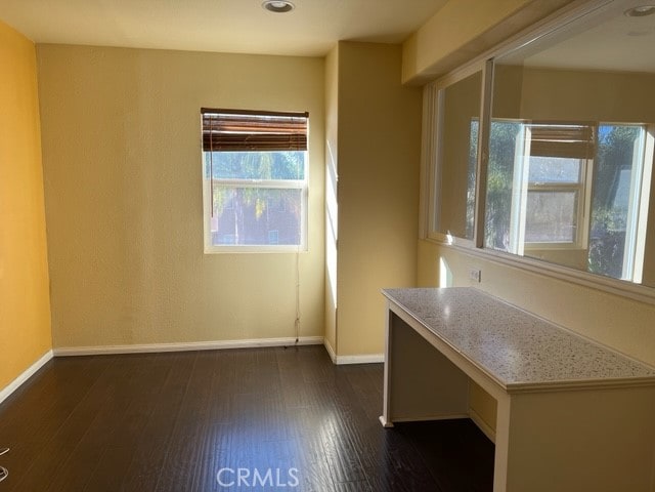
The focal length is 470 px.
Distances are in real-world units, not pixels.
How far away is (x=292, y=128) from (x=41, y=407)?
2755 millimetres

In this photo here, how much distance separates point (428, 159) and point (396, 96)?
544 mm

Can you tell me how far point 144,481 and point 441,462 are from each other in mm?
1487

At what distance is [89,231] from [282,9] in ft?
7.65

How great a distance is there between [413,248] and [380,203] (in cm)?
47

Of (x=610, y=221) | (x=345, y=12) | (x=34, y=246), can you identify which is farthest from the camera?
(x=34, y=246)

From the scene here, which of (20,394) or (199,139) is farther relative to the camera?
(199,139)

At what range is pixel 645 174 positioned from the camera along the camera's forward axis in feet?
6.08

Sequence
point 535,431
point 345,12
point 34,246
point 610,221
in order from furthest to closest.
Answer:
point 34,246 → point 345,12 → point 610,221 → point 535,431

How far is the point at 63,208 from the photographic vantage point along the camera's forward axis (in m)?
3.81

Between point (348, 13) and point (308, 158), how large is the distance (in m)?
1.33

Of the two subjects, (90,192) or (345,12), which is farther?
(90,192)

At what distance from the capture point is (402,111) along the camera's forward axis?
3.68 m

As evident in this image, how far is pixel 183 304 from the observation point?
4.06 m

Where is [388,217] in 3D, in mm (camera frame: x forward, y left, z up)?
(3764, -486, 224)

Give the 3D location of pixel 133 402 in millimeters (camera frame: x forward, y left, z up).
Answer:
(3109, 1278, -1028)

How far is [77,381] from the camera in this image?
343 cm

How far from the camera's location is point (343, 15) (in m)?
3.04

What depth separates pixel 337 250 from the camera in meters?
3.70

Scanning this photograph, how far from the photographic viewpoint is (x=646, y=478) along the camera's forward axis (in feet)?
5.11

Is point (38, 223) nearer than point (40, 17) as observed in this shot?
No

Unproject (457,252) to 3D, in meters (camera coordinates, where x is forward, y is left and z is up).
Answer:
(3.13, -0.87, -0.04)

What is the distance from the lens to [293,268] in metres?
4.19
